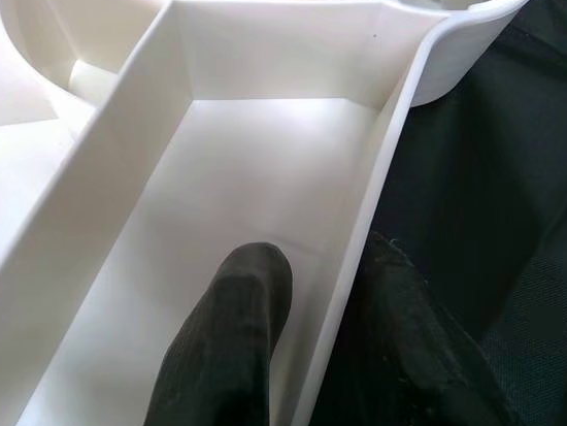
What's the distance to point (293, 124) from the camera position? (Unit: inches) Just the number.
5.7
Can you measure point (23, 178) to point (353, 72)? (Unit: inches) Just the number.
4.4
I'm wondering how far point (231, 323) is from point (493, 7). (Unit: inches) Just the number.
4.0
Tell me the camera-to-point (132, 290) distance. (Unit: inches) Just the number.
4.5
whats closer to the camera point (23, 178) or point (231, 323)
point (231, 323)
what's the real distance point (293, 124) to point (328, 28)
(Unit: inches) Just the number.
1.4
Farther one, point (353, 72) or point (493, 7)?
point (353, 72)
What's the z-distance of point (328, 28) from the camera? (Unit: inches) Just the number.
4.7
